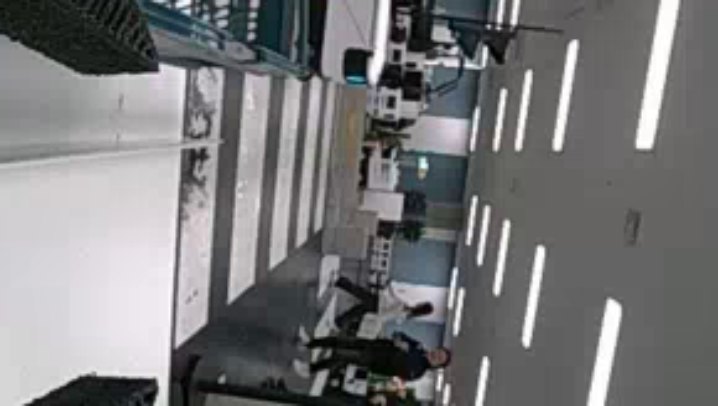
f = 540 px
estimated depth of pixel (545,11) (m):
7.86
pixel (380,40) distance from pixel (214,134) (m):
1.53
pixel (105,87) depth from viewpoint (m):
0.47
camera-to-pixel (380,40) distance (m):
3.71
